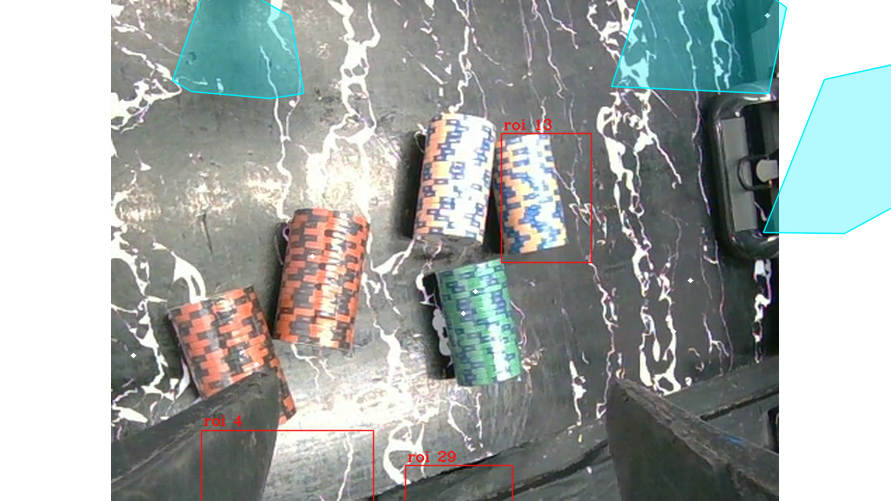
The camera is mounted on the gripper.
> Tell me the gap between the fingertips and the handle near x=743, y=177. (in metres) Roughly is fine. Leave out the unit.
0.40
